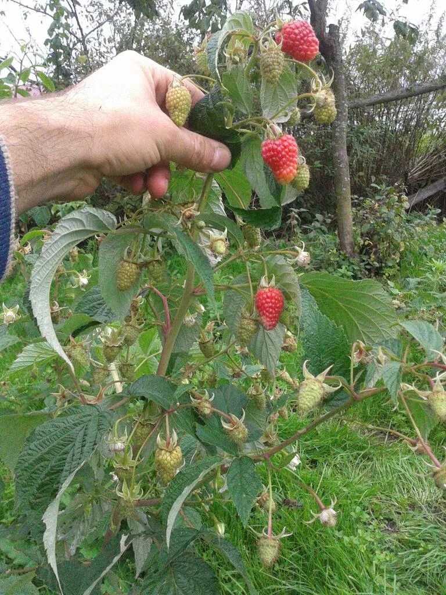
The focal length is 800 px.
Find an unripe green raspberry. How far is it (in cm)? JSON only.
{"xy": [178, 103], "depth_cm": 39.2}
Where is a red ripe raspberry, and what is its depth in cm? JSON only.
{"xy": [281, 157], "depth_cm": 36.0}
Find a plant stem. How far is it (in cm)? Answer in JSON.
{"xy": [184, 295], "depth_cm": 41.7}
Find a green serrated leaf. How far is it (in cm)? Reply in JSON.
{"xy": [54, 256], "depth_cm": 36.7}
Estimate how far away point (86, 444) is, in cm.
37.4
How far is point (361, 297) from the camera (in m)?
0.407
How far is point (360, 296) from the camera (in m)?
0.407
